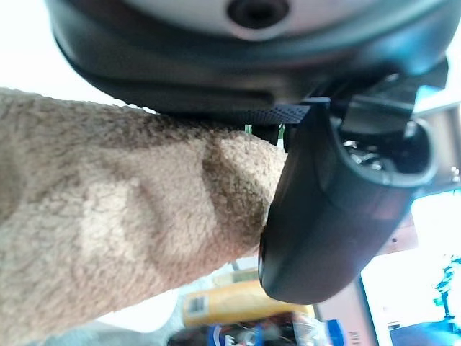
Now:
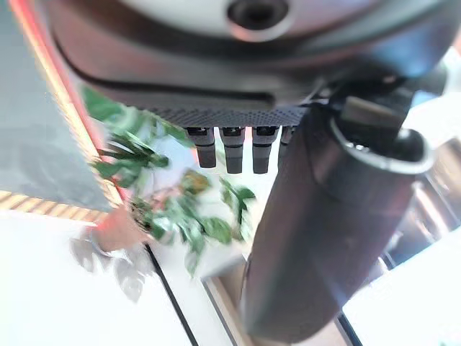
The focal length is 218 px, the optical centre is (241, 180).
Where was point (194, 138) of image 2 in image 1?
moved
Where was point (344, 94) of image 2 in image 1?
on the gripper
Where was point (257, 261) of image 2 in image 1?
on the gripper
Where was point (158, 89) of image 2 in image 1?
on the gripper
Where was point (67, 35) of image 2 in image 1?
on the gripper
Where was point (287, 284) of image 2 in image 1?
on the gripper
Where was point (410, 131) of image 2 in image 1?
on the gripper
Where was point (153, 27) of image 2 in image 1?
on the gripper
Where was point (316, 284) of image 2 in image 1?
on the gripper
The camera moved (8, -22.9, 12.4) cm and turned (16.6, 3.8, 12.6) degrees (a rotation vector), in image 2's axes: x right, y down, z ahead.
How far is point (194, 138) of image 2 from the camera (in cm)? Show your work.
Match in image 1: it moved, so can't triangulate
Depth by eye ≈ 14.0 cm
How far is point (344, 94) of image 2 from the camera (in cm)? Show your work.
Match in image 1: it moves with the camera, so can't triangulate
Depth by eye ≈ 5.0 cm
